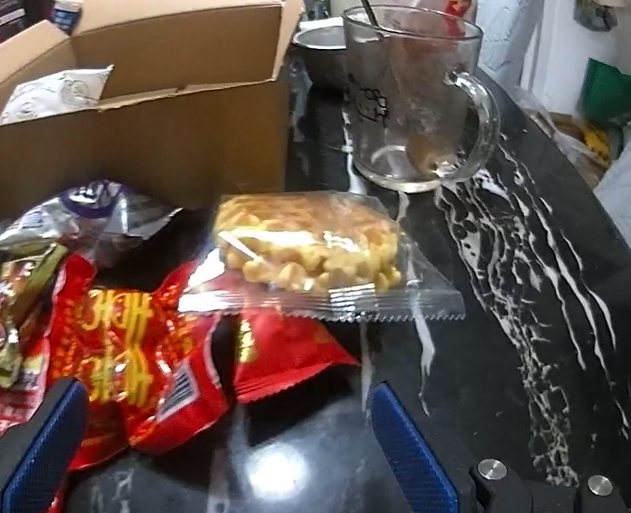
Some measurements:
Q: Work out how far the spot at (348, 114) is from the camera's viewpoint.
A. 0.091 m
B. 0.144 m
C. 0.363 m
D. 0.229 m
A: C
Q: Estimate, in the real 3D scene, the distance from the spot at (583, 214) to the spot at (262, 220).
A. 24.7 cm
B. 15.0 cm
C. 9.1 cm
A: A
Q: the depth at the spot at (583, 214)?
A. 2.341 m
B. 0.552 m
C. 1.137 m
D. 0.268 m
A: D
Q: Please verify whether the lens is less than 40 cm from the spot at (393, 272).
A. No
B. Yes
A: B
